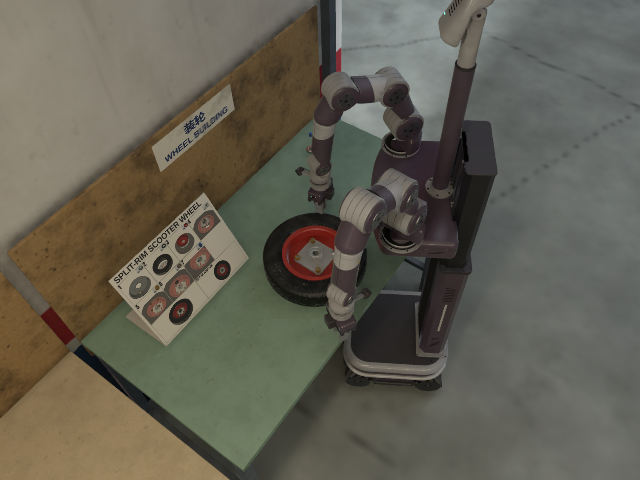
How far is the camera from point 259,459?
2447mm

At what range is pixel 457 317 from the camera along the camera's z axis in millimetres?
2827

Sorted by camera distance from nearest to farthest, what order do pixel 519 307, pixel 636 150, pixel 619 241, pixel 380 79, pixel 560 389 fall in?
pixel 380 79
pixel 560 389
pixel 519 307
pixel 619 241
pixel 636 150

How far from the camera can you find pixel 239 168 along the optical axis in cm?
217.1

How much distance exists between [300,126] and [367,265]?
2.447ft

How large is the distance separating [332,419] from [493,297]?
1034mm

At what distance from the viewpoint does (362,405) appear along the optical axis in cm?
257.5

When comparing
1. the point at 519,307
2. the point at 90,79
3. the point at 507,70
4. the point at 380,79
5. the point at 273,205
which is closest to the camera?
the point at 90,79

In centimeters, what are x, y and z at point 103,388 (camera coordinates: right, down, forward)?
(-67.3, 46.2, 176.2)

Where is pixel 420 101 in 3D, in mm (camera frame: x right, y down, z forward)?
(673, -927, 3794)

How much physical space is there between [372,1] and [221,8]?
310.6cm

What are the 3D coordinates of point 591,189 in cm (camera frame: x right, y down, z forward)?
(157.9, -29.4, 329.7)

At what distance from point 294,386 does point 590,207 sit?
7.460 feet

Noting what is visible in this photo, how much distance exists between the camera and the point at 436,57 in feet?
13.36

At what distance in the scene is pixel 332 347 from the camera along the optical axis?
1.82 metres

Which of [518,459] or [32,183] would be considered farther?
[518,459]

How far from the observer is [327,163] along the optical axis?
5.834 ft

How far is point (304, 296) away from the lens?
1.84 m

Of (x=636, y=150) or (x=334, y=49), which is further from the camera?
(x=636, y=150)

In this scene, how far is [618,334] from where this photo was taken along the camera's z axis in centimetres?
274.8

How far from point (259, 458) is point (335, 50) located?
1.75 metres

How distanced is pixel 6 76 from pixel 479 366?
7.334 ft

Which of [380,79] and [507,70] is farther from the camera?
[507,70]
